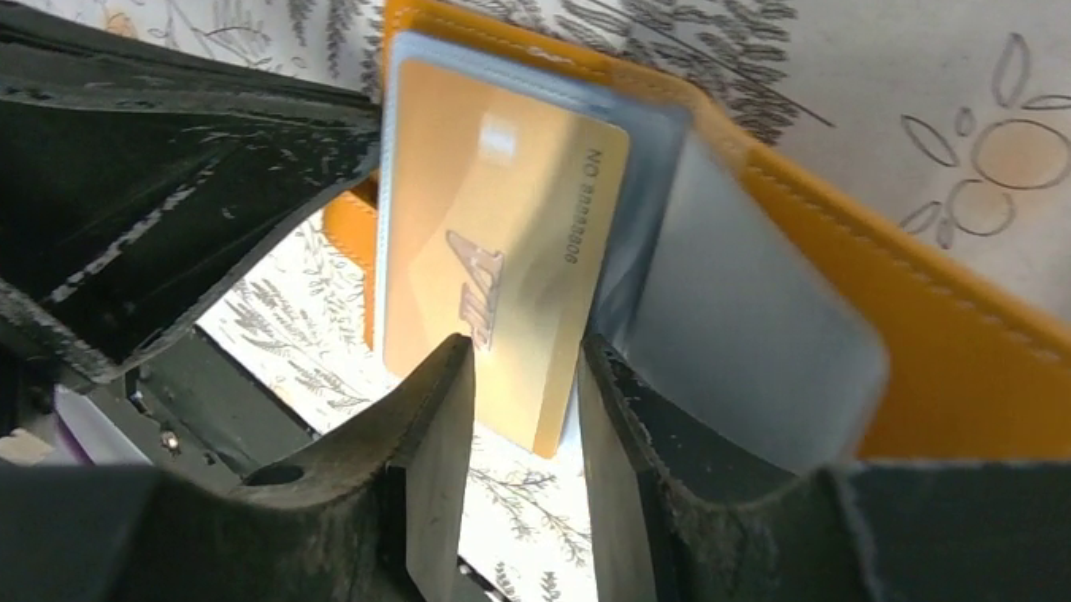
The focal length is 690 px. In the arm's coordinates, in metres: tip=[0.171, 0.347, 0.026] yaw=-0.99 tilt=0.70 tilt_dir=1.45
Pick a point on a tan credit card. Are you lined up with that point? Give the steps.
Tan credit card: pixel (505, 162)
Spot straight below the gripper: (541, 335)
Offset right in the picture ≈ -0.009 m
Offset up in the picture ≈ 0.038 m
Picture right, in the arm's axes = (cos(yaw), sin(yaw)) = (cos(-0.99), sin(-0.99)) = (0.549, -0.836)
Picture up, in the arm's axes = (-sin(yaw), cos(yaw)) = (0.836, 0.549)
Move = offset right × picture right + offset up × picture up = -0.009 × (0.549, -0.836) + 0.038 × (0.836, 0.549) = (0.027, 0.028) m
Target = tip + move = (0.171, 0.347) + (0.027, 0.028) = (0.198, 0.375) m
Distance to move = √(0.027² + 0.028²) = 0.039 m
Lined up (within 0.02 m)? 0.039 ≥ 0.02, so no
